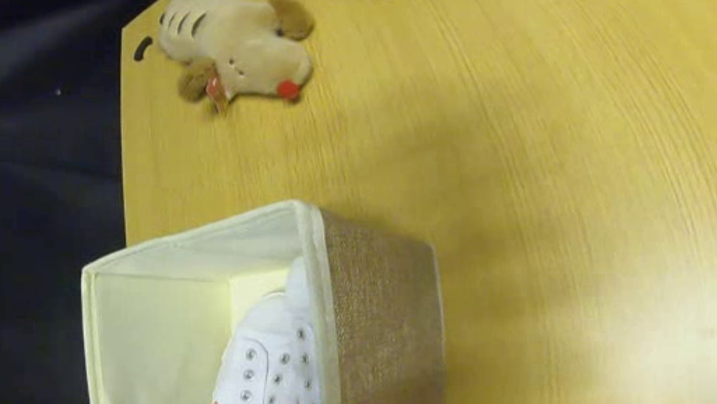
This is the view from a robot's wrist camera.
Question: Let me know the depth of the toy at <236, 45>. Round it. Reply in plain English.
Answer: That's 42cm.

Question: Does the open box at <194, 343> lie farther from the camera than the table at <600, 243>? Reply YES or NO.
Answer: YES

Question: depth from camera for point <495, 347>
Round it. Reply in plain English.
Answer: 31cm from the camera.

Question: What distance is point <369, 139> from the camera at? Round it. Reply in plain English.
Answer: 40cm or so.

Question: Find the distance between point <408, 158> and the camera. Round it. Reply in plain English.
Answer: The camera is 38cm from point <408, 158>.

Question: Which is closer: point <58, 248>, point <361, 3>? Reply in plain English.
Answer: The nearer one is point <361, 3>.

